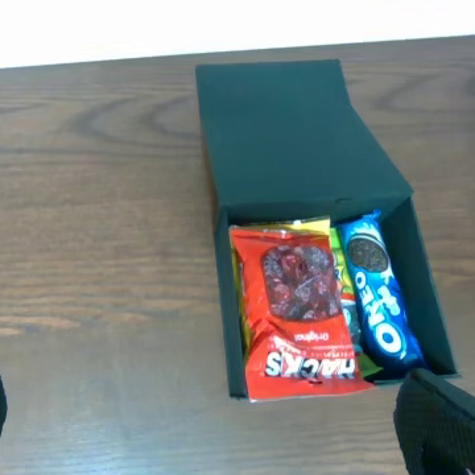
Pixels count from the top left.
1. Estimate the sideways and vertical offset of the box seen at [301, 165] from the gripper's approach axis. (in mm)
The gripper should go 112 mm to the right and 62 mm down.
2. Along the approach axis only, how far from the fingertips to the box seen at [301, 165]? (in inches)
14.9 in ahead.
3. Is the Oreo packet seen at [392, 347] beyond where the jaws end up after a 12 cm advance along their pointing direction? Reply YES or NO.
YES
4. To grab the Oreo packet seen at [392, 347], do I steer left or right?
Easy: right.
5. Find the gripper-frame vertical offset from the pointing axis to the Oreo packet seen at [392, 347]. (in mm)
The gripper should go 212 mm down.
